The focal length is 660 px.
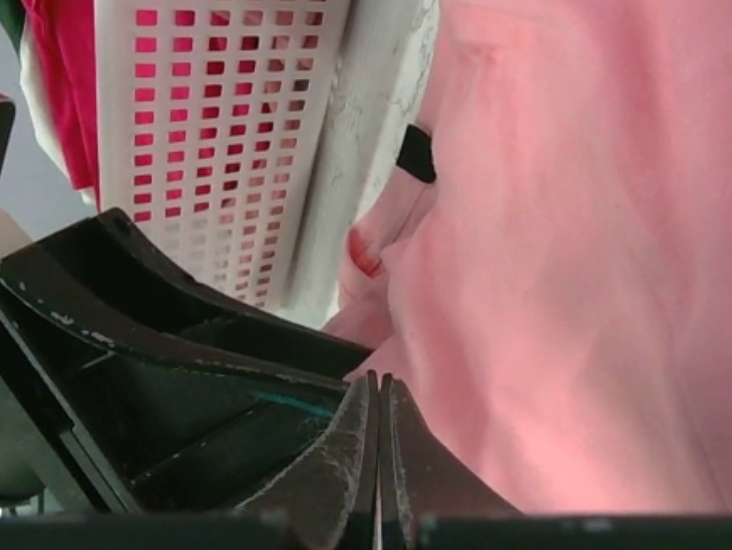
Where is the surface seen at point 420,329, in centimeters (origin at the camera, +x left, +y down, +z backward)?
(-1.8, 1.8, -21.2)

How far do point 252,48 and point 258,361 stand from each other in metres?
0.137

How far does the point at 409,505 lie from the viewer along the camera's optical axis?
77 millimetres

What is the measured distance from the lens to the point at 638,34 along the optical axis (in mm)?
129

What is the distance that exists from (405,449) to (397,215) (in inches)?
6.68

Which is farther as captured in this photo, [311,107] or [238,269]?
[238,269]

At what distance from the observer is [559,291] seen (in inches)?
6.51

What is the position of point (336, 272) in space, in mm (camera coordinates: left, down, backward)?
(15, -1, -336)

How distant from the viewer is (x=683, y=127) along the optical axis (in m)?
0.125

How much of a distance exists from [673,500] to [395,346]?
0.114 meters

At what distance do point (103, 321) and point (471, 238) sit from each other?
0.113 m

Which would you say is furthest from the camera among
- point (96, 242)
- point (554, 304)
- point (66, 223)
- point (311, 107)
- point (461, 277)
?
point (66, 223)

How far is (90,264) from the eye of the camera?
236 mm

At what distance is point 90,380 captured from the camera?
204mm

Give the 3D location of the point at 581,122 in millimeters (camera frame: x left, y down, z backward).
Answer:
(-48, -34, -146)

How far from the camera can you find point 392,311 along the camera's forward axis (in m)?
0.227

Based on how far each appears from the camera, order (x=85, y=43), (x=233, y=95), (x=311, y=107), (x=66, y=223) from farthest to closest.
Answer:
1. (x=66, y=223)
2. (x=85, y=43)
3. (x=311, y=107)
4. (x=233, y=95)

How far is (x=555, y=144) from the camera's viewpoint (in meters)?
0.159

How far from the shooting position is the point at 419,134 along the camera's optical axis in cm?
22.9

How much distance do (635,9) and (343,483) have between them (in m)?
0.107

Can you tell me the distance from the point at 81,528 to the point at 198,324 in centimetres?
21.1

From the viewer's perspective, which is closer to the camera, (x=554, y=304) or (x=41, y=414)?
(x=554, y=304)

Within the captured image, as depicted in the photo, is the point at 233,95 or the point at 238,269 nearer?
the point at 233,95
